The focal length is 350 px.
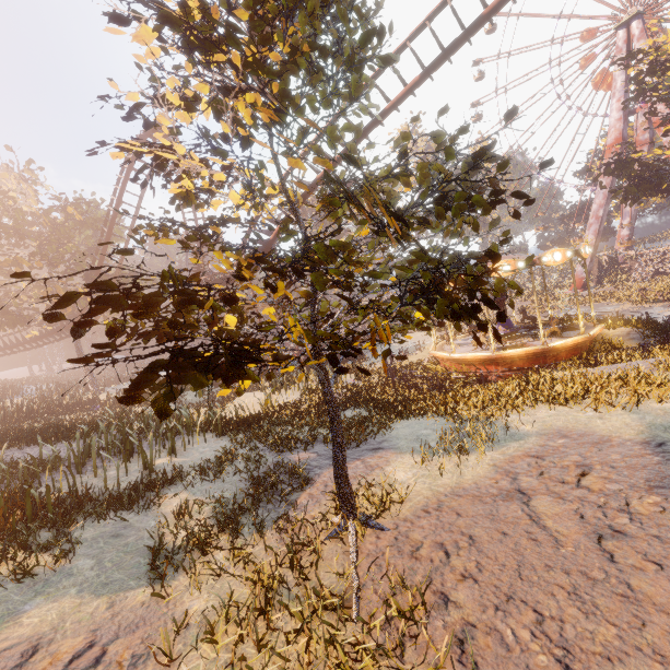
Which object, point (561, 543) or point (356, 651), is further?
point (561, 543)

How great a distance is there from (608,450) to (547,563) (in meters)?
3.17

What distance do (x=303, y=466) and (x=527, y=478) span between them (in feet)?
14.4

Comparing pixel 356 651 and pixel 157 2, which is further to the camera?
pixel 356 651

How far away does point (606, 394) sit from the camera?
8.15 metres

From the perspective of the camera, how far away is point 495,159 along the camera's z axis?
440 centimetres

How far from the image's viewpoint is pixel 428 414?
955 centimetres

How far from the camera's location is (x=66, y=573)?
198 inches

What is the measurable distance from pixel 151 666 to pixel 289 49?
21.5 ft

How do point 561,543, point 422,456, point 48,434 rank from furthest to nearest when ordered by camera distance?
point 48,434 > point 422,456 > point 561,543

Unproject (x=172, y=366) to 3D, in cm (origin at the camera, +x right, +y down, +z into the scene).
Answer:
(-132, 26, 283)

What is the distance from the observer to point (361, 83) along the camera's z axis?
3917mm

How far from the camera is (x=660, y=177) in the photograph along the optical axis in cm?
2414

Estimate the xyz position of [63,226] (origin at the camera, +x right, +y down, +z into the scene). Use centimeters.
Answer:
(-2373, -945, 3046)

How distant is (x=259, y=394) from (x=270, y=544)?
17185 mm

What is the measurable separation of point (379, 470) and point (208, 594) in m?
3.85

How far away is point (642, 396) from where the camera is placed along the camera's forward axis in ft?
25.9

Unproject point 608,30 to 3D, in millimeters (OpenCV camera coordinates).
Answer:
(30150, -33618, 38910)

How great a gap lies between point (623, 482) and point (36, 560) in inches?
355

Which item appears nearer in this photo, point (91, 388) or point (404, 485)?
point (404, 485)

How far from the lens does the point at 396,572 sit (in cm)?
439

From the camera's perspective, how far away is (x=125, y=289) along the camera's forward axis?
115 inches

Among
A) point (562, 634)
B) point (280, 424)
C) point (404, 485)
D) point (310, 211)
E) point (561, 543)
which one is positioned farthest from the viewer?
point (310, 211)
